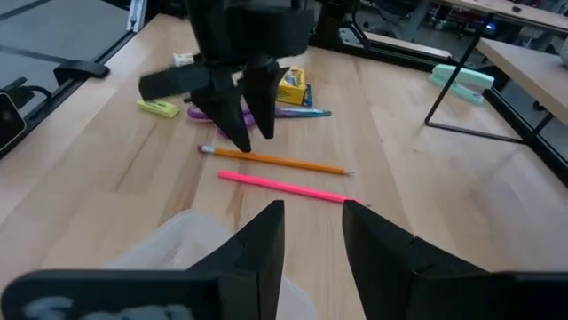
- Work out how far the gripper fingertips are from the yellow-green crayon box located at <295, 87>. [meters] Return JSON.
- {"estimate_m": 0.341}
